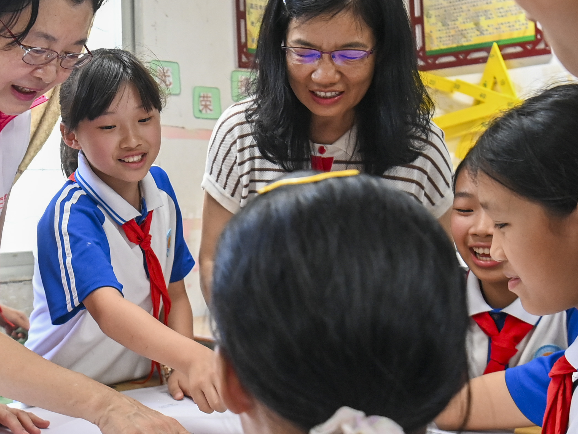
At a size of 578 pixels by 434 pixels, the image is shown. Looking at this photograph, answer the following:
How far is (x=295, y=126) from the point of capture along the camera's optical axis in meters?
1.83

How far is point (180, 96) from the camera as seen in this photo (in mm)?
3353

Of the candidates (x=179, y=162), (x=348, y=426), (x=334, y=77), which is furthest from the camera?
(x=179, y=162)

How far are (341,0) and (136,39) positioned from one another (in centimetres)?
167

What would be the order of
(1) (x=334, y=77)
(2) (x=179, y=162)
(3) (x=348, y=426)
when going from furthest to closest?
(2) (x=179, y=162), (1) (x=334, y=77), (3) (x=348, y=426)

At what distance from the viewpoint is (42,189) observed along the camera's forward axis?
3132 millimetres

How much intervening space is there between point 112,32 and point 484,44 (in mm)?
1396

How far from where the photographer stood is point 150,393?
1.70m

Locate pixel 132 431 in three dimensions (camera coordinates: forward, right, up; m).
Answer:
(1.16, -0.20, -0.27)

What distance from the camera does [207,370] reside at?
1.46 meters

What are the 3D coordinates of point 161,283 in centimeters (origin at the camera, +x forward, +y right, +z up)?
(195, -27, -14)

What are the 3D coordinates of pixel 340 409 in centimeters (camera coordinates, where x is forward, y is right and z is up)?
(62, 3, -12)

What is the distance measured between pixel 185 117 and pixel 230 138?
1550mm

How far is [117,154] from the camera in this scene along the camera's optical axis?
6.23 feet

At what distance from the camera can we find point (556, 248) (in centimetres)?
112

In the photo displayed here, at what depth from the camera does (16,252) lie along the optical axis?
299cm

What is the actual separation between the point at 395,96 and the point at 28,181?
170 centimetres

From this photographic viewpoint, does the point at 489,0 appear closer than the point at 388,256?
No

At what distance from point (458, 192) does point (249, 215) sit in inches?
59.0

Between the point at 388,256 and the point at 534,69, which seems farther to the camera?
the point at 534,69

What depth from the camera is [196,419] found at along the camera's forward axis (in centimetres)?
147

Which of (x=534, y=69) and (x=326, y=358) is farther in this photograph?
(x=534, y=69)

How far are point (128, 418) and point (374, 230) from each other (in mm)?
631
